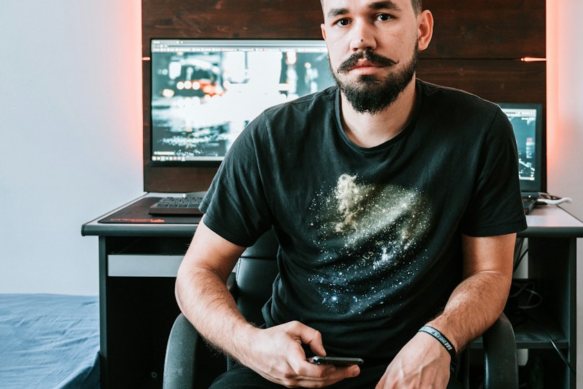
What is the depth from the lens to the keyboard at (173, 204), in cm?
218.6
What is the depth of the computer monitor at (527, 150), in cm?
245.3
